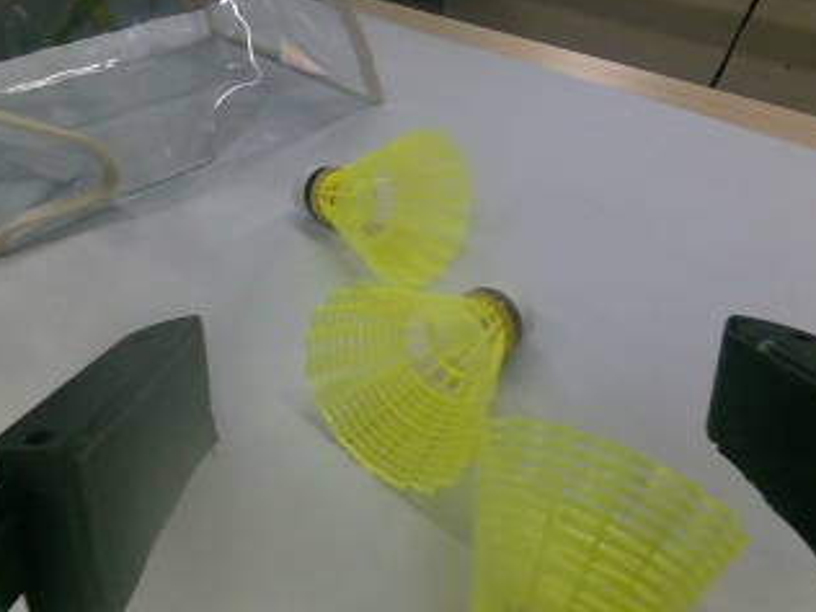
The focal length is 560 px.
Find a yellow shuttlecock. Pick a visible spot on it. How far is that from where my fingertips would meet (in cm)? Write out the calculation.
Where the fingertips would meet: at (451, 344), depth ≈ 11.2 cm
Yellow shuttlecock: at (602, 538), depth ≈ 11.4 cm
Ahead = object depth − fingertip depth = 11.4 − 11.2 = 0.2 cm
Right of the fingertips ≈ 3.1 cm
Down from the fingertips ≈ 4.0 cm
Straight-line distance = √(ahead² + right² + down²) = √(0.2² + 3.1² + 4.0²) = 5.1 cm
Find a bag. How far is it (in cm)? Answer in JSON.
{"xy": [55, 99], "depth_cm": 37.9}
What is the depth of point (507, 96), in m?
0.375
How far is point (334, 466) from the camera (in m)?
0.178
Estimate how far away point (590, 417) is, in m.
0.190
